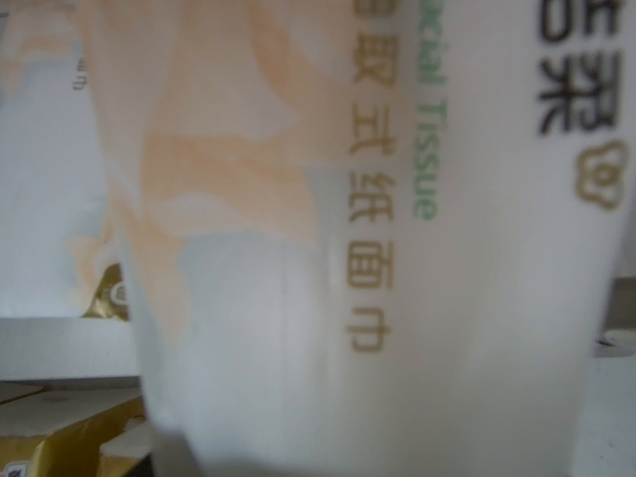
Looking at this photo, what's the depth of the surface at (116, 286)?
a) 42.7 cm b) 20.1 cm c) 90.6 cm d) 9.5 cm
d) 9.5 cm
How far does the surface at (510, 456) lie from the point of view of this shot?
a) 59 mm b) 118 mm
a) 59 mm
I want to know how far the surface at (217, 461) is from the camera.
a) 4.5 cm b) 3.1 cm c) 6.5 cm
c) 6.5 cm
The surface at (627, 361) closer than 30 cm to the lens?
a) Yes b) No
a) Yes
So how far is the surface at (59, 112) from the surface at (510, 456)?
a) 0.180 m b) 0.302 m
a) 0.180 m
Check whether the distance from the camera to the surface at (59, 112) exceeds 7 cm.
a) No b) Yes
b) Yes
